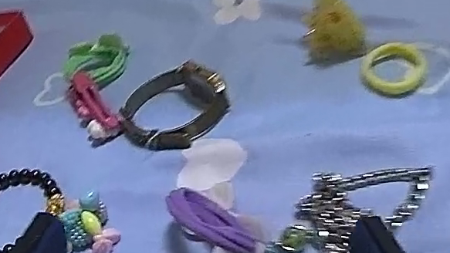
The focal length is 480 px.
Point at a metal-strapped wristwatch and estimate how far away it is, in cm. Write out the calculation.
Pixel: (201, 86)
Endpoints: (132, 142), (217, 74)
Span in the image = √((217 − 132)² + (142 − 74)²) = 109 px
True span ≈ 6.2 cm
Distance from the camera = focal length × true span / span in the image = 480 × 6.2 / 109 = 27.3 cm
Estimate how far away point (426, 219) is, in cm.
18.2
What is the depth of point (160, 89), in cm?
29.8
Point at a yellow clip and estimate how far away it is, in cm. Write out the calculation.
Pixel: (334, 30)
Endpoints: (306, 24), (361, 22)
Span in the image = √((361 − 306)² + (24 − 22)²) = 55 px
True span ≈ 3.4 cm
Distance from the camera = focal length × true span / span in the image = 480 × 3.4 / 55 = 29.7 cm
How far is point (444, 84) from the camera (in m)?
0.243
